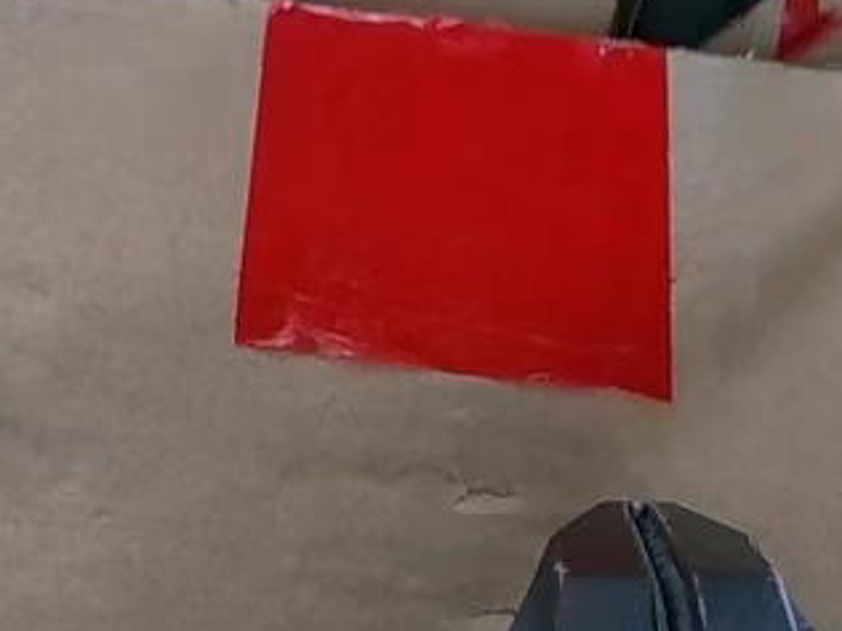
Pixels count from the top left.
<question>how wide the red tape at 459,198 is in metres?</question>
<answer>0.046</answer>
